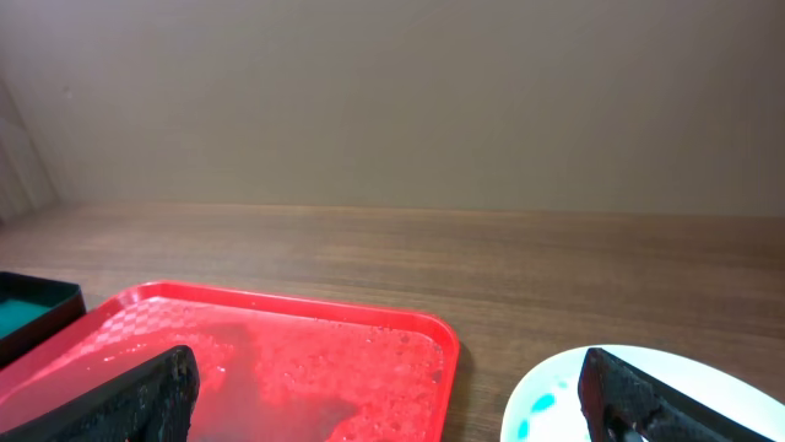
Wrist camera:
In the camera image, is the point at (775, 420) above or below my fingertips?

Below

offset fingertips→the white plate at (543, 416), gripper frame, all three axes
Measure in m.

Right 0.106 metres; down 0.166 metres; forward 0.121 metres

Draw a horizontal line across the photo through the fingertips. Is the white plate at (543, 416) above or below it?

Below

